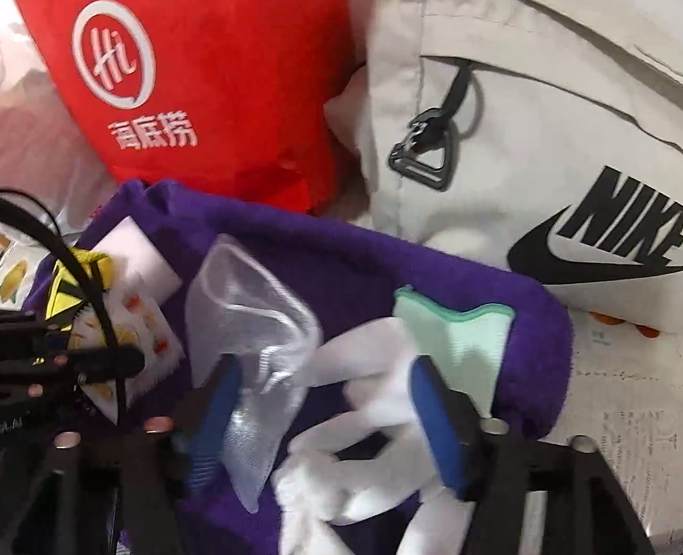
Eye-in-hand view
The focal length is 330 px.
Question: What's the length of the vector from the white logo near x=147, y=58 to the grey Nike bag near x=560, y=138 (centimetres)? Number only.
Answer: 21.7

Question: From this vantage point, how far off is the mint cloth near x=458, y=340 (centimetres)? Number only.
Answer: 15.7

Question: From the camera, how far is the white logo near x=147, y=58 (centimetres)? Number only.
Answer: 13.2

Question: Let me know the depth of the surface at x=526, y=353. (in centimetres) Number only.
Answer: 13.7

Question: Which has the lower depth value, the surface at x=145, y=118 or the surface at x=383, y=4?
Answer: surface at x=383, y=4

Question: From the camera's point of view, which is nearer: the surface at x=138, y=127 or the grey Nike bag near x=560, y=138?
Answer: grey Nike bag near x=560, y=138

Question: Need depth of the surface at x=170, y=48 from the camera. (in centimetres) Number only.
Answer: 12.5

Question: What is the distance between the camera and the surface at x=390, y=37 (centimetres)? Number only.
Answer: 13.5

